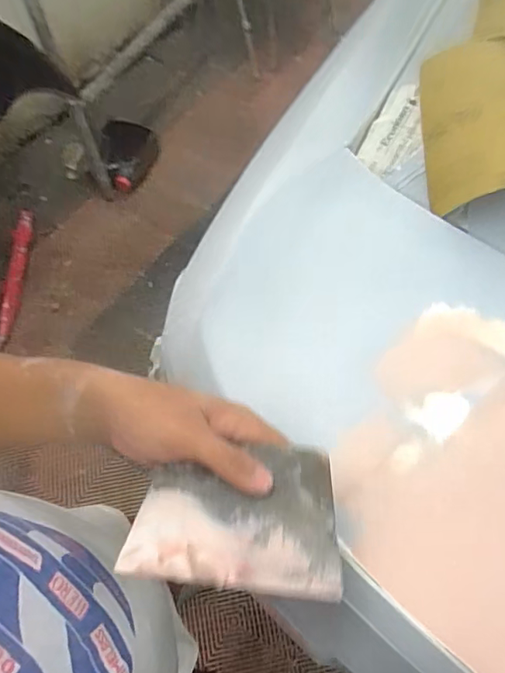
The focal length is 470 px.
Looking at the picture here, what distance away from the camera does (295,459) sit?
329mm

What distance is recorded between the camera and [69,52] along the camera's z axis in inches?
102.28

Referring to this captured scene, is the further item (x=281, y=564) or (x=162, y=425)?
(x=162, y=425)

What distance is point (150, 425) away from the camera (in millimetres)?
317

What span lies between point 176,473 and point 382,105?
18.70 inches

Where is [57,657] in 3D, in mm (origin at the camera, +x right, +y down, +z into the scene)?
(-123, 206, 281)

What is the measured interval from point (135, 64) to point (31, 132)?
0.523m

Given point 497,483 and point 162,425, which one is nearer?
point 162,425

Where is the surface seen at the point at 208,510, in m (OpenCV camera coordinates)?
(-0.029, 0.122, 0.312)

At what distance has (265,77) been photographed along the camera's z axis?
95.78 inches

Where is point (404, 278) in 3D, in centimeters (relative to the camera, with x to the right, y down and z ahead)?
(15.8, -5.1, 48.8)

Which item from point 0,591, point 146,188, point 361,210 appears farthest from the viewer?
point 146,188

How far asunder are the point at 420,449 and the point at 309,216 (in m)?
0.280

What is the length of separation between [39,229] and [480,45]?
1.808 m

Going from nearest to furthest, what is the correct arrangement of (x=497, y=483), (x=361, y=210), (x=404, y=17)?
(x=497, y=483)
(x=361, y=210)
(x=404, y=17)

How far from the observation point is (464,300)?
0.468 metres

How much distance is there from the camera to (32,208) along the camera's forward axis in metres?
2.077

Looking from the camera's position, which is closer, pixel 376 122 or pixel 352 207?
pixel 352 207

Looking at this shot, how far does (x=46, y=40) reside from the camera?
1.825 metres

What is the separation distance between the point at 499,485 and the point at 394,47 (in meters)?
0.527

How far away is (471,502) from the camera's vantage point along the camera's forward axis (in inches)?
13.59

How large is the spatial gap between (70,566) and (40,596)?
0.041 meters

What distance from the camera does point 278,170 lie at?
22.86 inches
